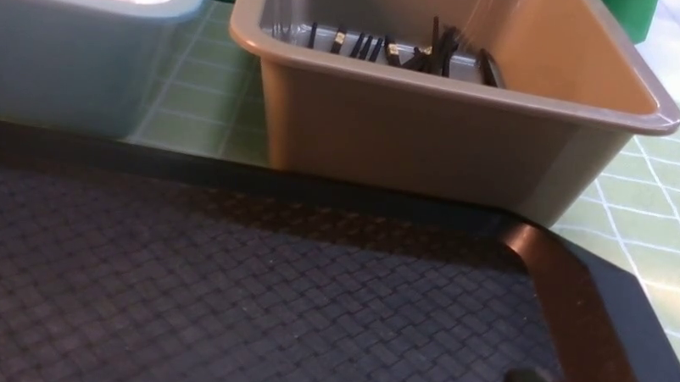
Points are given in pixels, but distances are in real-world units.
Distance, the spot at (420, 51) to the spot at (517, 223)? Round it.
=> 24 cm
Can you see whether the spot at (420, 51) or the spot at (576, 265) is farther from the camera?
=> the spot at (420, 51)
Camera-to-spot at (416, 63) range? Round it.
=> 57 cm
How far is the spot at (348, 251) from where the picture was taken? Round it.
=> 36 cm
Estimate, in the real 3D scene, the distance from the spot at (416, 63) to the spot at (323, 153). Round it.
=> 21 cm
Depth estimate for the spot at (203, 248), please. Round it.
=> 34 cm
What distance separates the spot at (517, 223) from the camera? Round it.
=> 39 cm
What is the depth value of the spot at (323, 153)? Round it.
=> 38 cm
